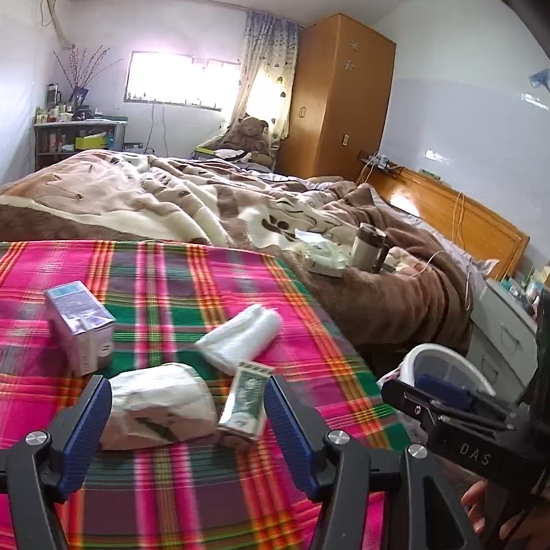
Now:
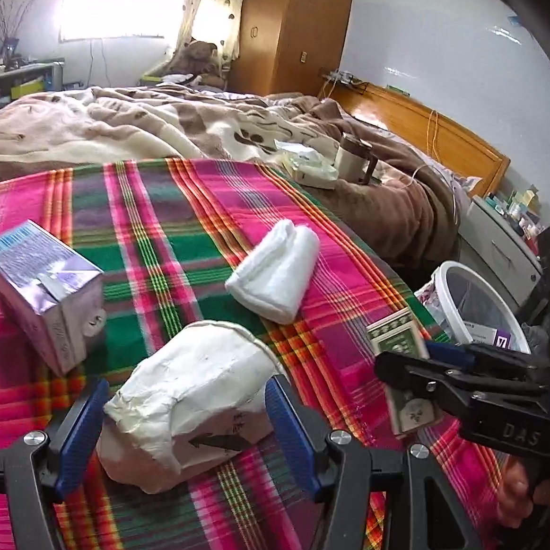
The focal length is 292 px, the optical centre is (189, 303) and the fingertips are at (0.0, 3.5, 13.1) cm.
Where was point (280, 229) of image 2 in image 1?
[249, 311]
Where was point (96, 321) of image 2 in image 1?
[106, 348]
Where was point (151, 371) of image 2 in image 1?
[125, 377]
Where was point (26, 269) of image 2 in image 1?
[72, 310]
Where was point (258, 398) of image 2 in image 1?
[187, 408]
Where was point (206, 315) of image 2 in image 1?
[179, 361]
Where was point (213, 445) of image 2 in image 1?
[152, 429]
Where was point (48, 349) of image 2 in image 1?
[76, 357]
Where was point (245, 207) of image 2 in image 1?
[236, 291]
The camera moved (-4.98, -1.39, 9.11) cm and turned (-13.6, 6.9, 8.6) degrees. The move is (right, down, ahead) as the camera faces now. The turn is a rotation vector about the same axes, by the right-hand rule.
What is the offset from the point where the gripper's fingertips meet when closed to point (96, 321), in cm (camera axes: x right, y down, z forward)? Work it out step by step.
In image 1: (106, 348)
Lens distortion: too large to triangulate
Depth by eye ≈ 13.7 cm
Right of the camera = (x - centre x) · depth / focal length = (96 - 189) · 13.7 / 292 = -4.4 cm
Down from the camera = (y - centre y) · depth / focal length = (321 - 303) · 13.7 / 292 = 0.8 cm
From the fingertips = (right, down, depth) - fingertips = (-4.4, 0.8, 13.7) - (0.0, 3.5, 13.1) = (-4.4, -2.7, 0.6) cm
Between the fingers? no
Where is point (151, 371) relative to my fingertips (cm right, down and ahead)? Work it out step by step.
In image 1: (125, 377)
Lens distortion: small
Corrected for the turn = (125, 377) rotated by (13.6, -6.9, -8.6) degrees = (97, 319)
Shift in x = 97 - 151 = -54 px
Pixels from centre = 97 - 189 = -92 px
Depth = (focal length · move right - pixels from centre · move ahead) / shift = (292 · (-4.98) - (-92) · 9.11) / (-54) = (-1454.16 - (-838.12)) / (-54) = -616.04 / (-54) = 11.4 cm
Right of the camera = (x - centre x) · depth / focal length = (151 - 189) · 11.4 / 292 = -1.5 cm
Down from the camera = (y - centre y) · depth / focal length = (371 - 303) · 11.4 / 292 = 2.7 cm
From the fingertips = (right, down, depth) - fingertips = (-1.5, 2.7, 11.4) - (0.0, 3.5, 13.1) = (-1.5, -0.8, -1.7) cm
Between the fingers? maybe
